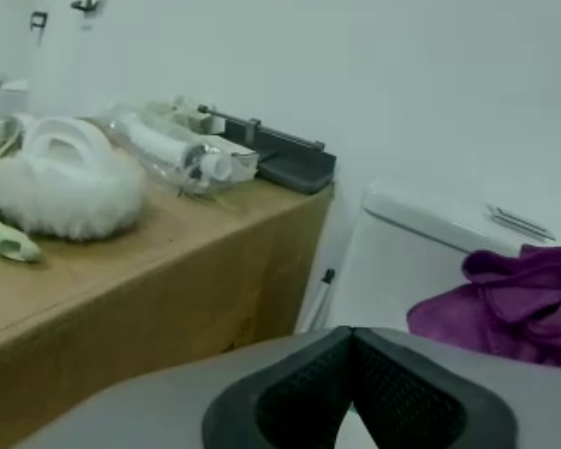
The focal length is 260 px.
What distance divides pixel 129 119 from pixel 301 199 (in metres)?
0.378

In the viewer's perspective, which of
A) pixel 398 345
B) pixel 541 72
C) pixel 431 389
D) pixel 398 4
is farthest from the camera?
pixel 398 4

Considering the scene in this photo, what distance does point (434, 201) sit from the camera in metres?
0.253

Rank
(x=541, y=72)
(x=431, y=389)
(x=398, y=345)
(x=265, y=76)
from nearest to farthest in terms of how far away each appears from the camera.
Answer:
1. (x=431, y=389)
2. (x=398, y=345)
3. (x=541, y=72)
4. (x=265, y=76)

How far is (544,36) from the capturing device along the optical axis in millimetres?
215

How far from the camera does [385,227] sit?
0.255m

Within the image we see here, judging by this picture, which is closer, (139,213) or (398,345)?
(398,345)

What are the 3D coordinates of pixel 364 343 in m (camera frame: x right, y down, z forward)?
(0.031, 0.048, 0.095)

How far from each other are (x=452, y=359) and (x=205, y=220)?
263 mm

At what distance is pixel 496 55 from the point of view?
0.275m

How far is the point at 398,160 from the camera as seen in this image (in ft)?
1.376

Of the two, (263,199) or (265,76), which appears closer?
(263,199)

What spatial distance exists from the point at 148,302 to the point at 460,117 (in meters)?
0.487

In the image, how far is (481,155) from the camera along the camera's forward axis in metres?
0.338

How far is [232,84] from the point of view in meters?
0.568

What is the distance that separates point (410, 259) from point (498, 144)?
0.287 metres

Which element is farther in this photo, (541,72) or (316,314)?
(316,314)

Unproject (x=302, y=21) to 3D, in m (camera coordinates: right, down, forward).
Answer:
(0.025, -0.411, 0.439)

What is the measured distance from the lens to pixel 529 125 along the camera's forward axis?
0.914ft

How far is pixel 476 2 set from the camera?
0.261m

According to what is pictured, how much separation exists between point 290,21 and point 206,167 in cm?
37.2

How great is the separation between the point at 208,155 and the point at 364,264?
255mm

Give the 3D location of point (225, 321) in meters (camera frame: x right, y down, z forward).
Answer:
(-0.072, 0.122, 0.329)
